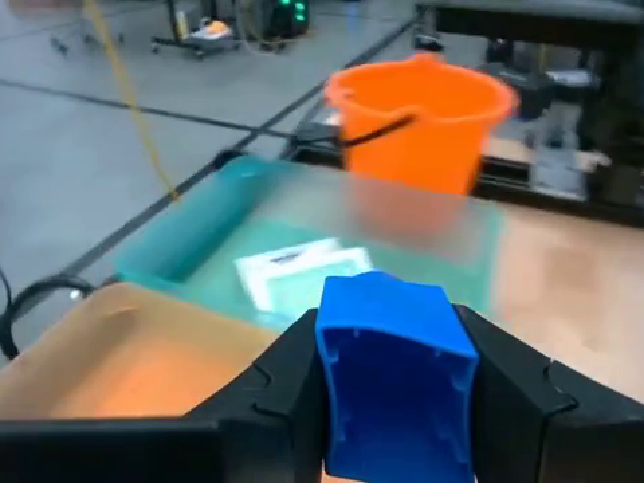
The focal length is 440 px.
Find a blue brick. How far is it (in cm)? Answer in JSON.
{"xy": [389, 352], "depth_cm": 8.0}
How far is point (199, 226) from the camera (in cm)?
37.9
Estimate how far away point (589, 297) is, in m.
0.369
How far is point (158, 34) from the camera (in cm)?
432.8
